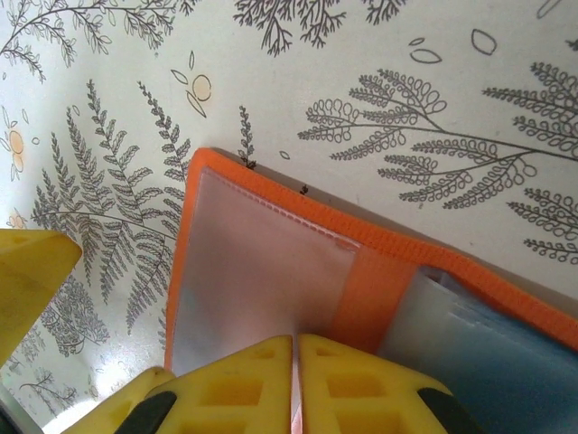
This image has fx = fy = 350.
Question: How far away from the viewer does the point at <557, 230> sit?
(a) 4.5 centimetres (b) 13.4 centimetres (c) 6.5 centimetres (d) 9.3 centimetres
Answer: c

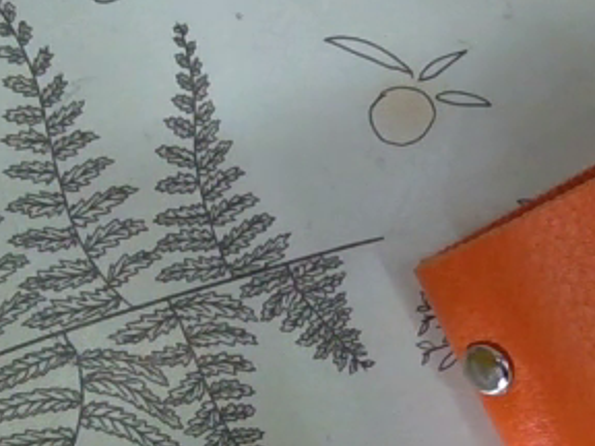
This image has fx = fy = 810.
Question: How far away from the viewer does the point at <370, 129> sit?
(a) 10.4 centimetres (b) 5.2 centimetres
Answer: a

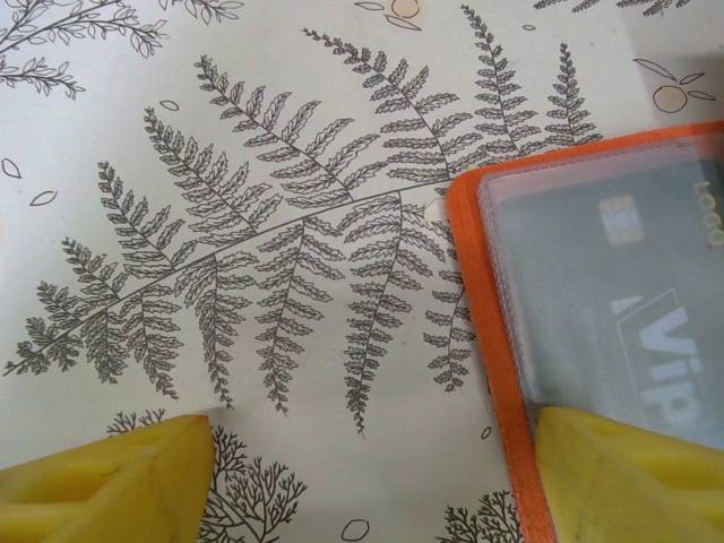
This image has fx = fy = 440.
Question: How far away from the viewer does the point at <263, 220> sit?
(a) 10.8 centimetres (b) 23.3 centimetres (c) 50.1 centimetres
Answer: a

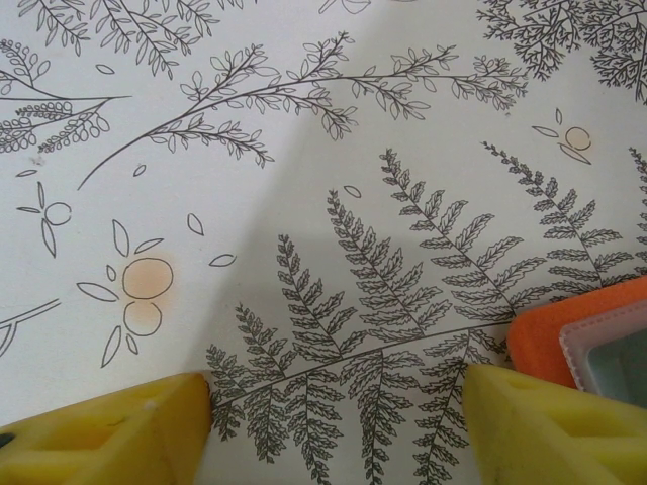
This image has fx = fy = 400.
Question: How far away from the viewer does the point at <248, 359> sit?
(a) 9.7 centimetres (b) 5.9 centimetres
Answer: a

